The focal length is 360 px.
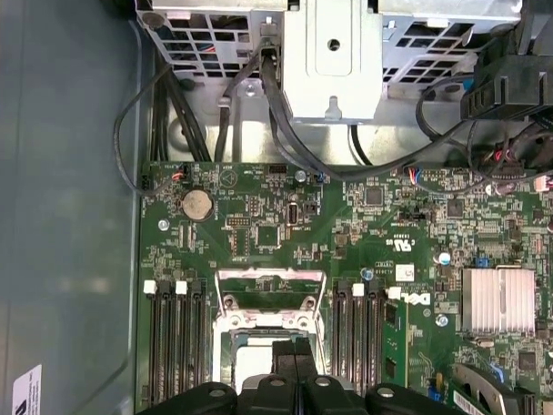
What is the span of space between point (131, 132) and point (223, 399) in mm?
186

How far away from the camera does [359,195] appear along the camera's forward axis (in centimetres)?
25.4

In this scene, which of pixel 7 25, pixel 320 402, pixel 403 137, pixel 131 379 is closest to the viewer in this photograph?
pixel 320 402

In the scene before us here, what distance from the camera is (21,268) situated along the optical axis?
0.130 metres

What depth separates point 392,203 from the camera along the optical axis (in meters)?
0.254

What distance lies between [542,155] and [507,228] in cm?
5.7

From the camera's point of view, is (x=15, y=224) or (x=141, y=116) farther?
(x=141, y=116)

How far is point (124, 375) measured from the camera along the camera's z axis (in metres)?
0.229

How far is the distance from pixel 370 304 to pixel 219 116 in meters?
0.173

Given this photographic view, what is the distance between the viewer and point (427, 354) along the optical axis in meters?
0.250

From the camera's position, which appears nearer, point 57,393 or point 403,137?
point 57,393

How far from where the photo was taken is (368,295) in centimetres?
24.1

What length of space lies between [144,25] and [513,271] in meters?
0.279

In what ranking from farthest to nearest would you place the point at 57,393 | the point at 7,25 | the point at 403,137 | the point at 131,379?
the point at 403,137, the point at 131,379, the point at 57,393, the point at 7,25

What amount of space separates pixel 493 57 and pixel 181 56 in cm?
18.2

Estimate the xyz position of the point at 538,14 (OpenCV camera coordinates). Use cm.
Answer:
(12.8, -9.5, 17.7)

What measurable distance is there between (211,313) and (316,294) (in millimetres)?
73

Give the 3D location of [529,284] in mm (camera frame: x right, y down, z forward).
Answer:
(172, 52, 245)

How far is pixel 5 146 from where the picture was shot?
0.118 metres

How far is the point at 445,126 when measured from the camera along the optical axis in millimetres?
272

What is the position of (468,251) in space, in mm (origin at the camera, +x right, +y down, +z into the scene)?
(136, 31, 254)

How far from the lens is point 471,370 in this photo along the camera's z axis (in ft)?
0.694
